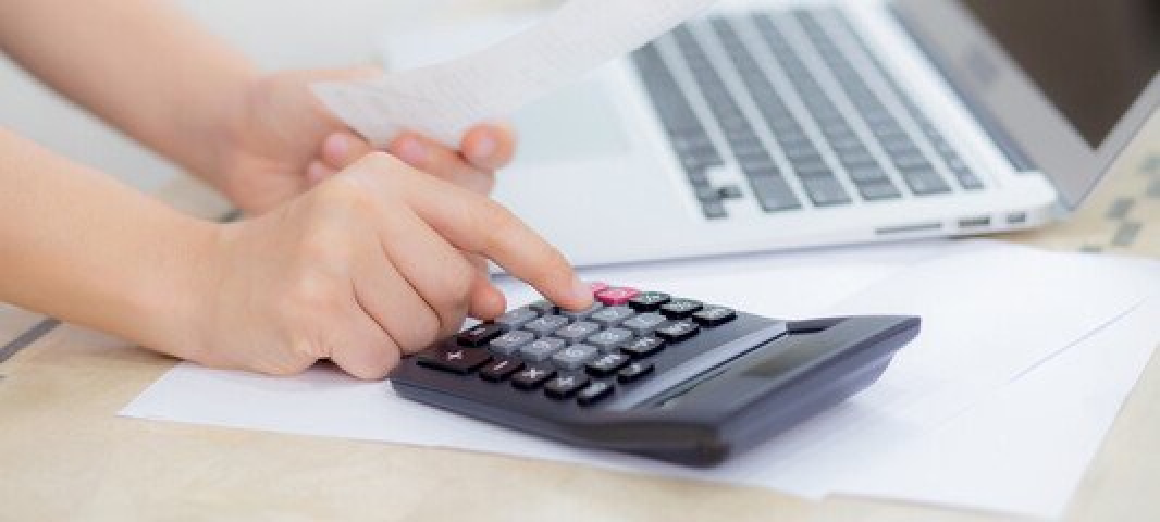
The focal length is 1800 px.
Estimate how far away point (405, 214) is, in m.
0.704
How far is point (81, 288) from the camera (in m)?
0.714
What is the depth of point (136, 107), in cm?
93.8
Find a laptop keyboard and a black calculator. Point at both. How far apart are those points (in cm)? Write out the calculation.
Laptop keyboard: at (782, 135), depth ~ 86.0 cm
Black calculator: at (651, 370), depth ~ 62.6 cm
Gap across the image ~ 12.2 cm
Depth gap = 86.0 - 62.6 = 23.4 cm
Total distance = sqrt(gap across the image**2 + depth gap**2) = sqrt(12.2**2 + 23.4**2) = 26.4 cm
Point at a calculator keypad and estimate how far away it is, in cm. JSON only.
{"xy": [577, 342], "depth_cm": 65.5}
